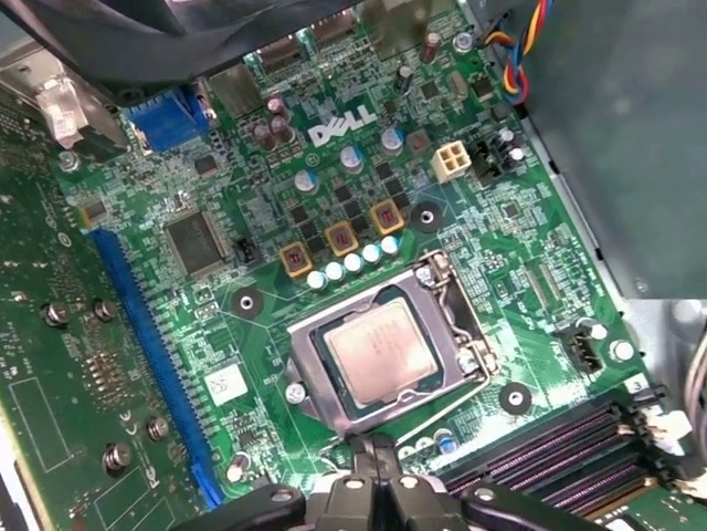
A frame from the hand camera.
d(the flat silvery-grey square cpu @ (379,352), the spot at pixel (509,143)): 9.0 cm.
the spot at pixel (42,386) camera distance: 10.2 cm.
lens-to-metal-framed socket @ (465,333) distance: 16.1 cm.
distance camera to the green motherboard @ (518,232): 16.7 cm.
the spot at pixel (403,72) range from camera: 16.0 cm.
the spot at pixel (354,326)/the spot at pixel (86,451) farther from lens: The spot at pixel (354,326).
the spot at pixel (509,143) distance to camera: 15.9 cm.
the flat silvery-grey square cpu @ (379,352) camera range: 15.7 cm.
